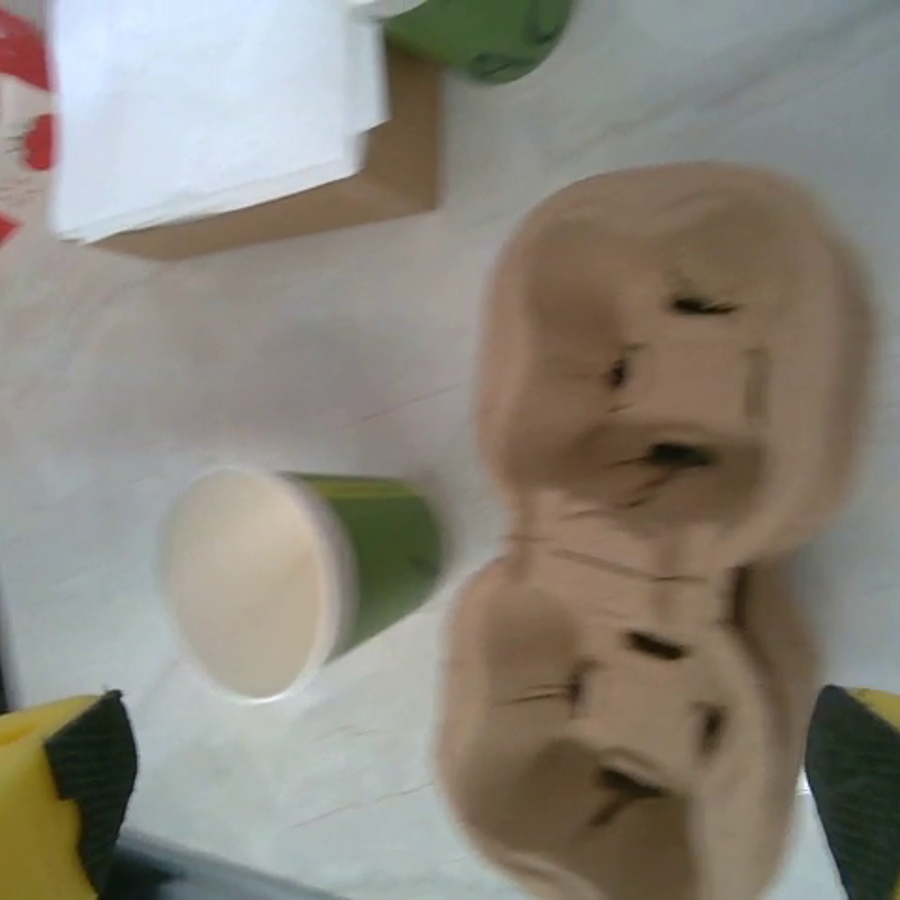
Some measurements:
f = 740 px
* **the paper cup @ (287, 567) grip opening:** 7.4 cm
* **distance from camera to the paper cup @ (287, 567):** 27.8 cm
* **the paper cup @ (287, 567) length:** 11.5 cm
